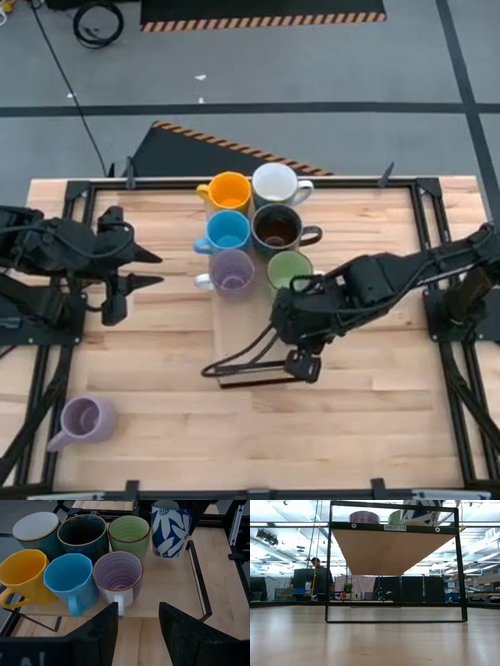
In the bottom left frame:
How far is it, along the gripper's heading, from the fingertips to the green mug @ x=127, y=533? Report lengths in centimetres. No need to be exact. 27
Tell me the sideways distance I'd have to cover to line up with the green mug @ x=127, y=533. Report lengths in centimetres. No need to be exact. 1 to the left
